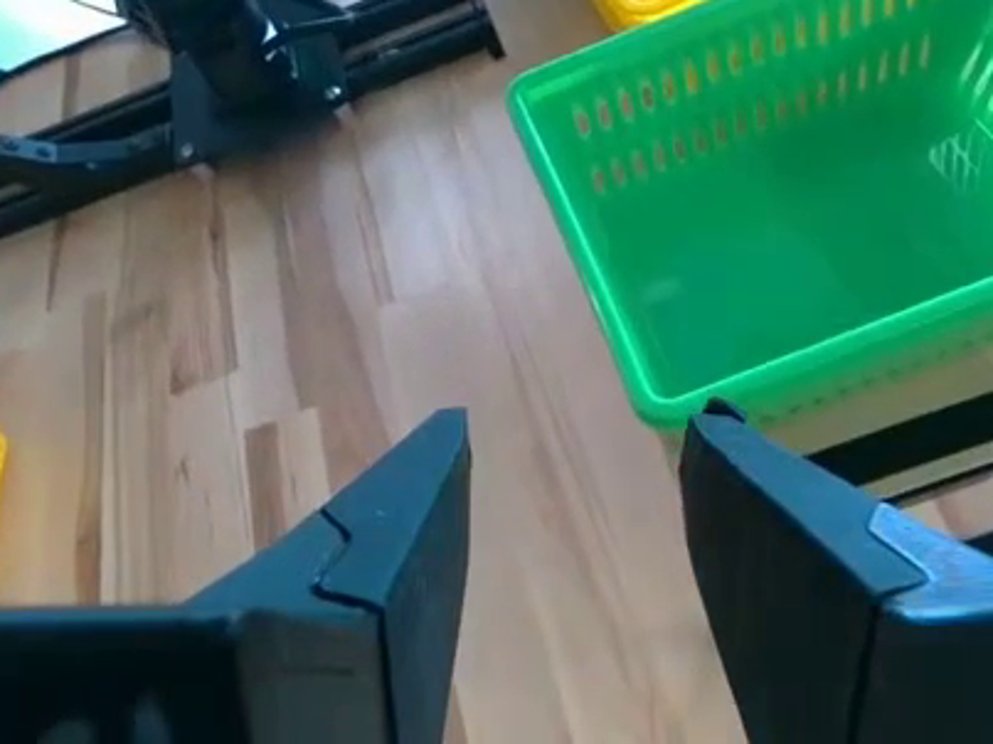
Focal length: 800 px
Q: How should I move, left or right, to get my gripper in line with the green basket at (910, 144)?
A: right
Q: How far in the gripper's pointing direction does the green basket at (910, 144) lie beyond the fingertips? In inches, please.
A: The green basket at (910, 144) is 6.1 in ahead.
